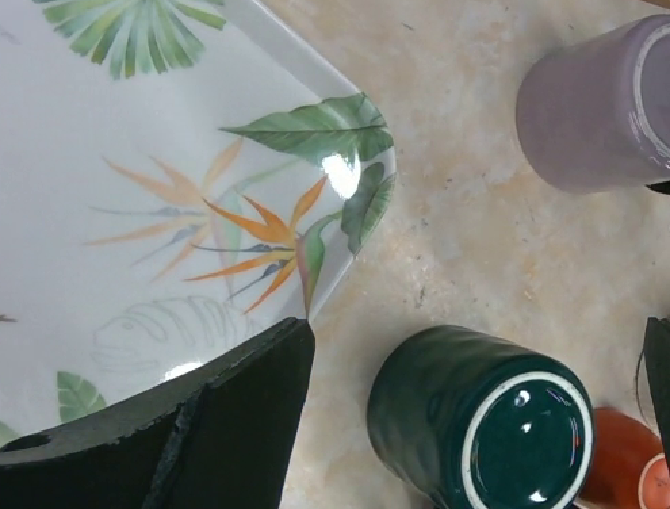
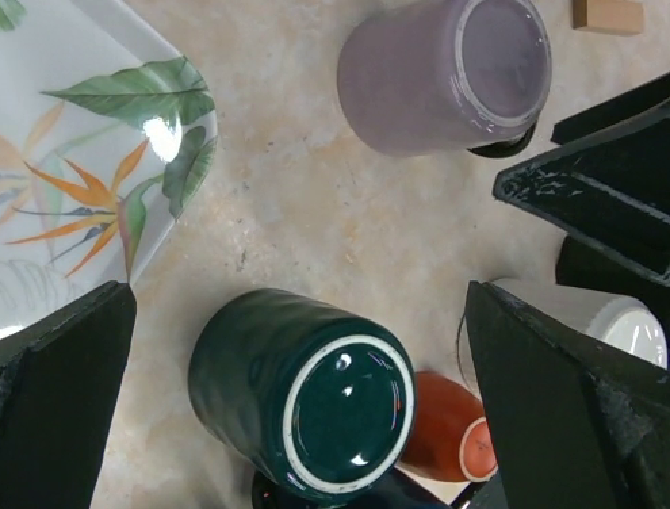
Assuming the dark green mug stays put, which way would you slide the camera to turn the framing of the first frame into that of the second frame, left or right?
Right.
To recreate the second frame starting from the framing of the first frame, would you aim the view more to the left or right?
Right.
